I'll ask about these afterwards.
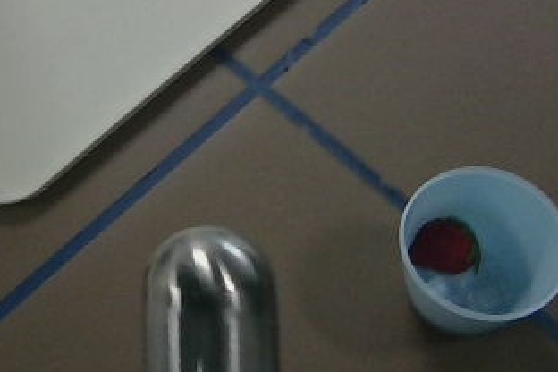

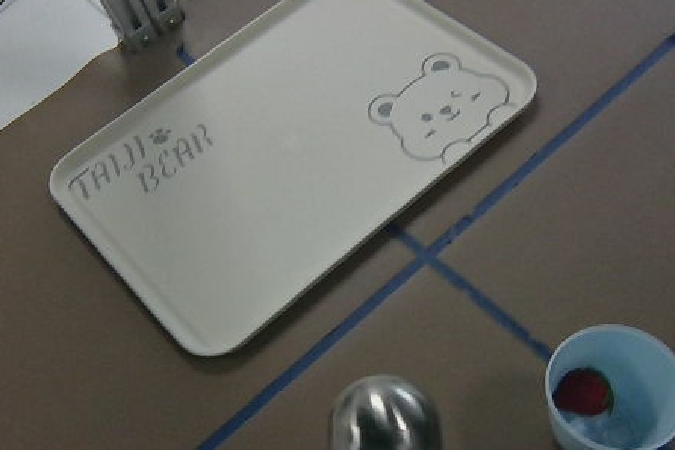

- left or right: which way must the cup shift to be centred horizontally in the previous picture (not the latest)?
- Left.
